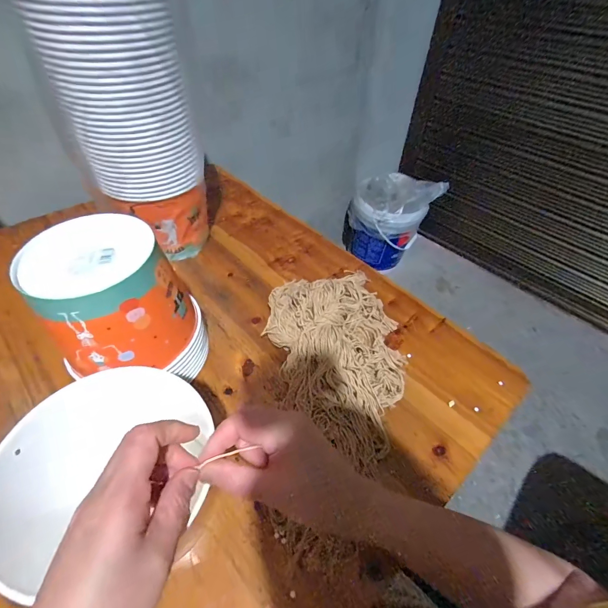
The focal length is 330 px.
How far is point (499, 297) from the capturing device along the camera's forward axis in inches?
56.08

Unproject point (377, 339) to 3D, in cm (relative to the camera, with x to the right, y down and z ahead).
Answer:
(10.3, 4.9, 45.7)

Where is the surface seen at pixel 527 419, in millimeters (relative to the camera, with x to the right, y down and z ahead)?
(820, 424, 1193)

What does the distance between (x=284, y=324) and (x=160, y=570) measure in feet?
1.03

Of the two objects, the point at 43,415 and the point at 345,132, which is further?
the point at 345,132

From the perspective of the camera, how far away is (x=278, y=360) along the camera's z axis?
46.9 cm

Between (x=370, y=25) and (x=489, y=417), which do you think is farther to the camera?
(x=370, y=25)

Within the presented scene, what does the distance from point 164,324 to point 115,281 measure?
73 mm

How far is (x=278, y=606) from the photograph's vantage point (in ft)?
0.98

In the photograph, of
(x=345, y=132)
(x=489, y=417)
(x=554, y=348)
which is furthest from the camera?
(x=345, y=132)

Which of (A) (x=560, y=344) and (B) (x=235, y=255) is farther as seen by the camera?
(A) (x=560, y=344)

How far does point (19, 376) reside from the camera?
443mm

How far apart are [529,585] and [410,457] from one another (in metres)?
0.15

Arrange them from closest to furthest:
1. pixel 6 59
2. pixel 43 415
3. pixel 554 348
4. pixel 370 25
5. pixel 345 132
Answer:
pixel 43 415, pixel 6 59, pixel 370 25, pixel 554 348, pixel 345 132

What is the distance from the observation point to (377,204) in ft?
4.26

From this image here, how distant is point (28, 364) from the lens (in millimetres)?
455

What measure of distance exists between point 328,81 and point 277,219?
90.9 centimetres

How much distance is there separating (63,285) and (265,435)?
23.7cm

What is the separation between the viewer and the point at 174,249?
0.59m

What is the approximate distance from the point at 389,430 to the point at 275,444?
0.22 meters

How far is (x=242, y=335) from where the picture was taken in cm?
50.0

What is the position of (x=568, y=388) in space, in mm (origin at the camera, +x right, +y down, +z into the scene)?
(981, 316, 1210)

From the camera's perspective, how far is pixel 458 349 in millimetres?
484
